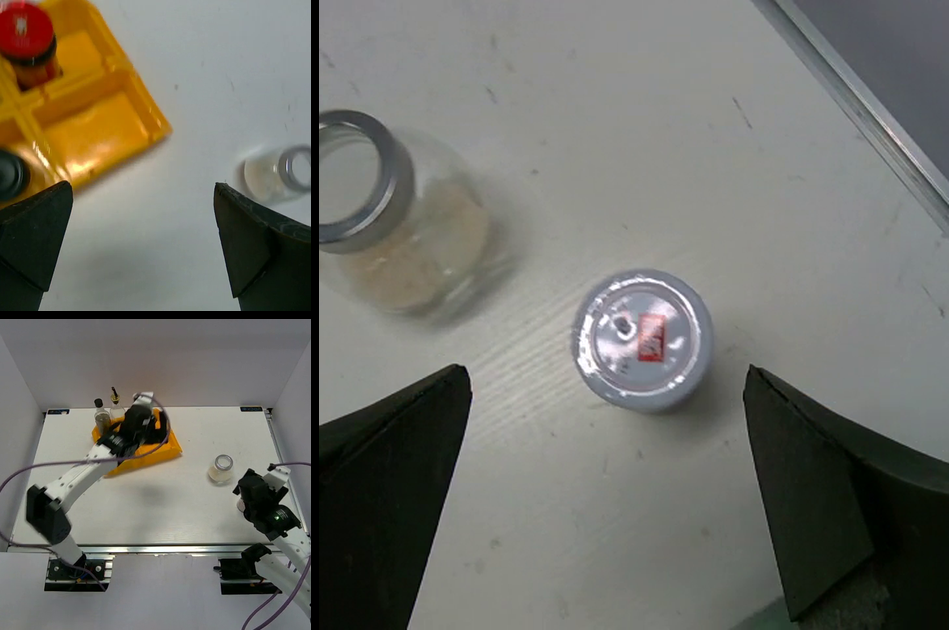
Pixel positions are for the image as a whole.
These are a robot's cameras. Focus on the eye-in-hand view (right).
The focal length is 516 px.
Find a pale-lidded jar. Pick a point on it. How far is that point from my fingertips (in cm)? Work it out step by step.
Where the fingertips would meet: at (605, 380), depth ~ 14.9 cm
Pale-lidded jar: at (642, 339), depth ~ 22.1 cm
Forward = object depth - fingertip depth = 22.1 - 14.9 = 7.2 cm
Right of the fingertips ~ 1.3 cm
Down from the fingertips ~ -1.0 cm
Distance = sqrt(forward**2 + right**2 + down**2) = sqrt(7.2**2 + 1.3**2 + (-1.0)**2) = 7.4 cm
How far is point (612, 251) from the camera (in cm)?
32.7
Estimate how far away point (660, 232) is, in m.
0.33
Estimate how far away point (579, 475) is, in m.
0.30
